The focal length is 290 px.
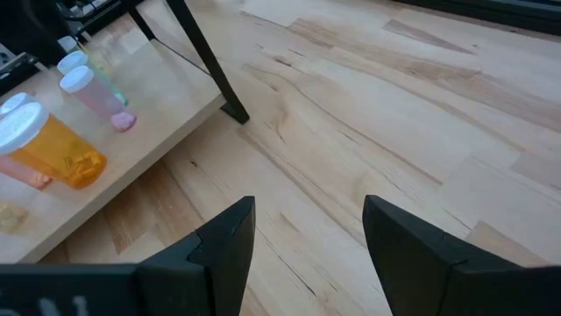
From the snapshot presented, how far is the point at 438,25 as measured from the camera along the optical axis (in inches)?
11.48

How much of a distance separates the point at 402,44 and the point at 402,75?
1.89 inches

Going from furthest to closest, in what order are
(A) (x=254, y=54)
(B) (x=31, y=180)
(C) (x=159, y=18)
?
(C) (x=159, y=18) → (A) (x=254, y=54) → (B) (x=31, y=180)

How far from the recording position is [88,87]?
0.788ft

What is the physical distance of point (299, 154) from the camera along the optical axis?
25.3 cm

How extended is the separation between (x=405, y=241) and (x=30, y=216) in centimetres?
31.2

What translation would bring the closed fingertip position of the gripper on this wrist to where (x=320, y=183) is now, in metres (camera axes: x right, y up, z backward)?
(0.021, -0.001, -0.121)

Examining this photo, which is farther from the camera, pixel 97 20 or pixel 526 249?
pixel 97 20

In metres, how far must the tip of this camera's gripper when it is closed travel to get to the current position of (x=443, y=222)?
0.126

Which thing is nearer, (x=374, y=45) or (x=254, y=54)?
(x=374, y=45)

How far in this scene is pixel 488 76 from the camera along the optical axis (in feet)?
0.784

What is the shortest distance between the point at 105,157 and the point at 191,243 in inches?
9.60

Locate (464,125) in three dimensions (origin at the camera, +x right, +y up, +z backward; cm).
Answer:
(14.2, 2.6, -22.1)

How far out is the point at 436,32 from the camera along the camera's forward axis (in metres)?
0.287

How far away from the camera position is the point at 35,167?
219 millimetres

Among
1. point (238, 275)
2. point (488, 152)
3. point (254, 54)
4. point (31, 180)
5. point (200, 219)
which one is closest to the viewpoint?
point (238, 275)

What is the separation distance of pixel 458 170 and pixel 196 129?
24.9 centimetres

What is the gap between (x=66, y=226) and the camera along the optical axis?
0.768 feet

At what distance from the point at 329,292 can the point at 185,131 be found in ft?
0.599

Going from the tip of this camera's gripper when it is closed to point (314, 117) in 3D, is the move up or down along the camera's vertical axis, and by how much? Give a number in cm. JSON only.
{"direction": "up", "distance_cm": 5.8}

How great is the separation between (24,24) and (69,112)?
10.4cm

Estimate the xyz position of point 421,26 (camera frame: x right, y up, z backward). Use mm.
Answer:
(147, 139, -298)

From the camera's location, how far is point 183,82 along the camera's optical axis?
0.979 ft

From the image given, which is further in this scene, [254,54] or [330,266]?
[254,54]

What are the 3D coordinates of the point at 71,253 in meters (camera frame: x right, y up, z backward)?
(-0.200, -0.089, -0.269)

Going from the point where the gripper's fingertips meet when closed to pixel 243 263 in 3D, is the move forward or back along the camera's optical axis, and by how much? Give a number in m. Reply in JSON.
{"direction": "back", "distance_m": 0.021}

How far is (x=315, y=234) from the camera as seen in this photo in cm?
20.8
